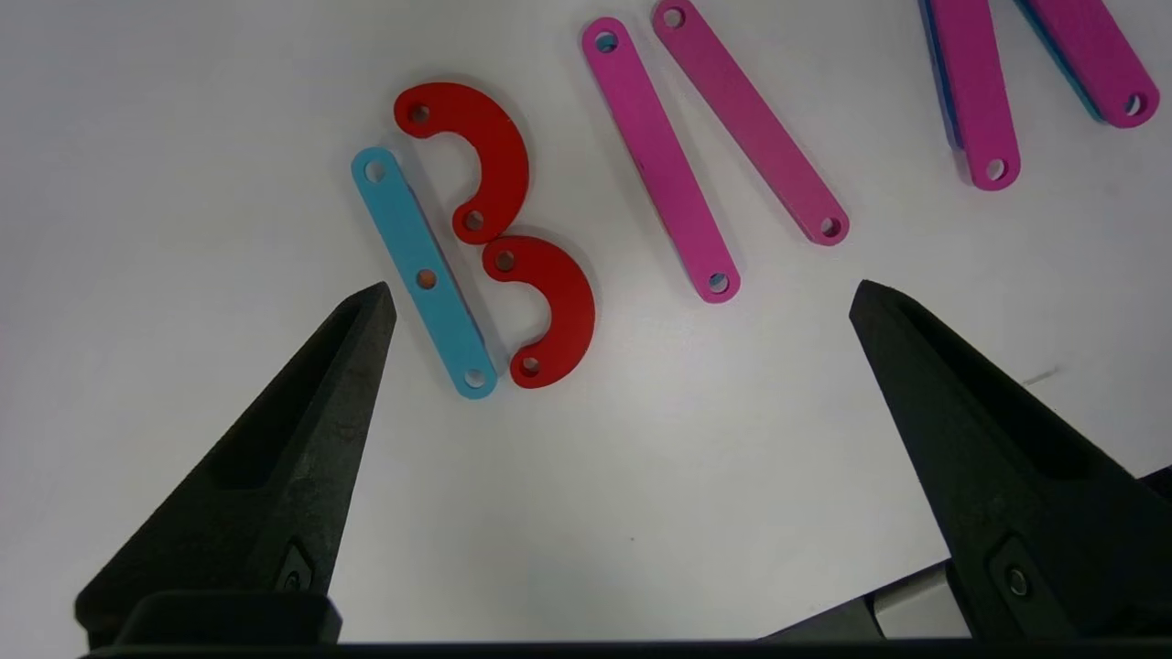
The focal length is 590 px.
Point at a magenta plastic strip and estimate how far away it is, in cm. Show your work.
Position in the image: (986, 166)
Edge pixels: (952, 97), (1004, 86)
Size in the image = sqrt((1004 - 952)^2 + (97 - 86)^2) = 53 px
Physical size ≈ 2.2 cm
Distance = focal length * physical size / size in the image = 590 * 2.2 / 53 = 24.5 cm
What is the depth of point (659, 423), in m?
0.289
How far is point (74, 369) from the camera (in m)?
0.286
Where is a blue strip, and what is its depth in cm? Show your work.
Position in the image: (388, 198)
Edge pixels: (365, 149), (485, 395)
Size in the image = sqrt((485 - 365)^2 + (395 - 149)^2) = 274 px
Physical size ≈ 12.0 cm
Distance = focal length * physical size / size in the image = 590 * 12.0 / 274 = 25.8 cm
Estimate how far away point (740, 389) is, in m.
0.286
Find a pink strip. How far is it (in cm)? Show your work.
Position in the image: (628, 92)
Edge pixels: (638, 171), (682, 150)
Size in the image = sqrt((682 - 638)^2 + (171 - 150)^2) = 49 px
Physical size ≈ 2.1 cm
Distance = focal length * physical size / size in the image = 590 * 2.1 / 49 = 25.3 cm
